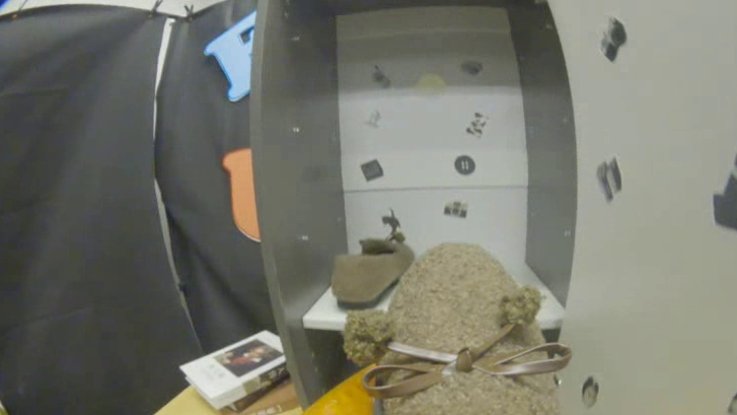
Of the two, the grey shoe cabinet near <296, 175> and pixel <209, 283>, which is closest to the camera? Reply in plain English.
From the camera's viewpoint, the closer of the grey shoe cabinet near <296, 175> and pixel <209, 283> is the grey shoe cabinet near <296, 175>.
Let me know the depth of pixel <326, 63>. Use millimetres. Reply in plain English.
Looking through the camera, pixel <326, 63> is about 566 millimeters away.
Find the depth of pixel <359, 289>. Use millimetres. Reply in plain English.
Judging by eye, pixel <359, 289> is 452 millimeters from the camera.
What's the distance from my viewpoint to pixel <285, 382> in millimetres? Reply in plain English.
The photo places pixel <285, 382> at a depth of 609 millimeters.
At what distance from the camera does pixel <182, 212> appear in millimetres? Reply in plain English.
The distance between the lens and pixel <182, 212> is 916 millimeters.
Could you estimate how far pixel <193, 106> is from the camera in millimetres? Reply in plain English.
Looking through the camera, pixel <193, 106> is about 916 millimeters away.
